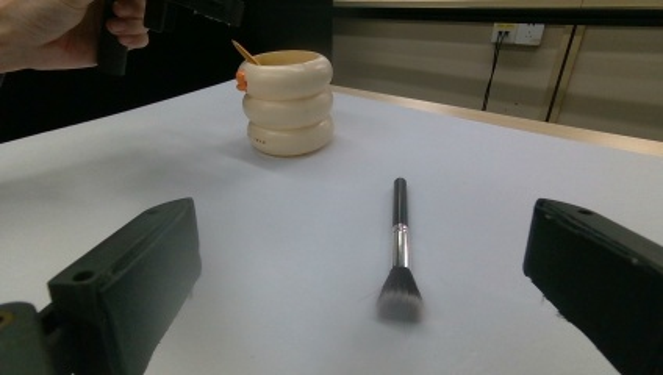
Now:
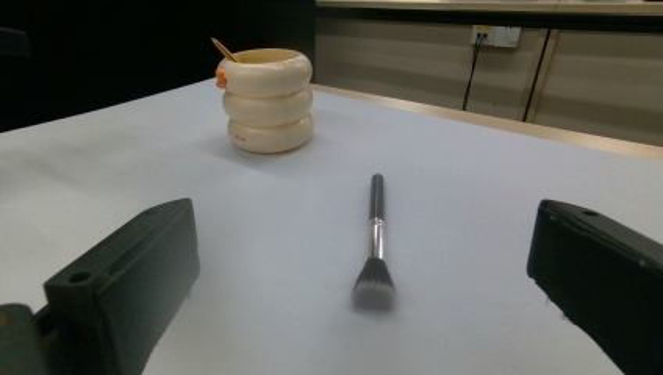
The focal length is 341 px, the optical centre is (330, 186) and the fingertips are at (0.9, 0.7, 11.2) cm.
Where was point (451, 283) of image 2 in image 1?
[480, 294]
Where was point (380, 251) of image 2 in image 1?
[405, 259]
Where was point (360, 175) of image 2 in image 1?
[382, 179]
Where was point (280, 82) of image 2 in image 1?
[301, 83]
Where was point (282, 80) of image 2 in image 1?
[302, 82]
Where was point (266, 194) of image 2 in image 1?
[286, 198]
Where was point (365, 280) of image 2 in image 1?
[390, 290]
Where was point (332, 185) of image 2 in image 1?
[353, 189]
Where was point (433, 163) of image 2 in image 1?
[457, 166]
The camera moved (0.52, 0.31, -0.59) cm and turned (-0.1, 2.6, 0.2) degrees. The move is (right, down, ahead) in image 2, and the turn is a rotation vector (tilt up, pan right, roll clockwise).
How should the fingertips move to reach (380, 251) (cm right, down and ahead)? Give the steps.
In image 1: (405, 259)
Lens distortion: small
Without the rotation = (405, 259) rotated by (0.1, -2.6, -0.2) degrees = (389, 257)
Shift in x = 389 - 380 = 9 px, too small to triangulate
Estimated depth ≈ 23.7 cm
Right of the camera = (x - centre x) · depth / focal length = (380 - 330) · 23.7 / 341 = 3.5 cm
Down from the camera = (y - centre y) · depth / focal length = (251 - 186) · 23.7 / 341 = 4.5 cm
From the fingertips = (right, down, depth) - fingertips = (3.5, 4.5, 23.7) - (0.9, 0.7, 11.2) = (2.6, 3.8, 12.5) cm
Is that point where the fingertips would close? no
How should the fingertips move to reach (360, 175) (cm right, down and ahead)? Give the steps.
In image 1: (382, 179)
Lens distortion: small
Without the rotation = (382, 179) rotated by (0.1, -2.6, -0.2) degrees = (366, 178)
Shift in x = 366 - 360 = 6 px, too small to triangulate
Estimated depth ≈ 33.7 cm
Right of the camera = (x - centre x) · depth / focal length = (360 - 330) · 33.7 / 341 = 3.0 cm
Down from the camera = (y - centre y) · depth / focal length = (175 - 186) · 33.7 / 341 = -1.1 cm
From the fingertips = (right, down, depth) - fingertips = (3.0, -1.1, 33.7) - (0.9, 0.7, 11.2) = (2.1, -1.8, 22.5) cm
Is that point where the fingertips would close? no
